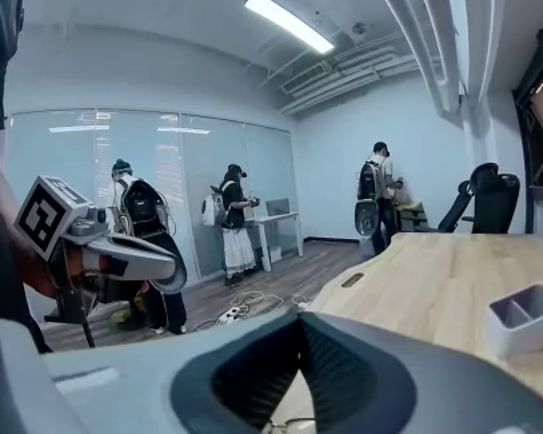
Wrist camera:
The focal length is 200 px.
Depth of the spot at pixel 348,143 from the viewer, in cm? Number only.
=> 328
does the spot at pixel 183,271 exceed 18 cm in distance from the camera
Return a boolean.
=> true
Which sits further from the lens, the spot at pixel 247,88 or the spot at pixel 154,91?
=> spot at pixel 247,88
